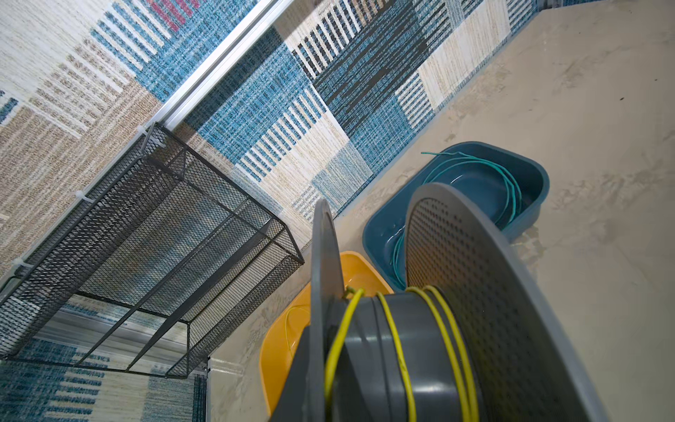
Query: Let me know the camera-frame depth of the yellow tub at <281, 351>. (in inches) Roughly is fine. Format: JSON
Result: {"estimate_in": 17}
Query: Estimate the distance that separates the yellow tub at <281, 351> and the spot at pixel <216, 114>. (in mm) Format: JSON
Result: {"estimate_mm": 416}
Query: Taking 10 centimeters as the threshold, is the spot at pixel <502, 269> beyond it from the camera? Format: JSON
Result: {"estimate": false}
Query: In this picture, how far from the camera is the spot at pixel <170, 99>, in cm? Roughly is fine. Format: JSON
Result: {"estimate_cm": 34}
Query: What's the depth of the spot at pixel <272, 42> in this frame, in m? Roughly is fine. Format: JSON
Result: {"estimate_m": 0.41}
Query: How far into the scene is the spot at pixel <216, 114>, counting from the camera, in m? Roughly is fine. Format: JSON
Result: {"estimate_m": 0.42}
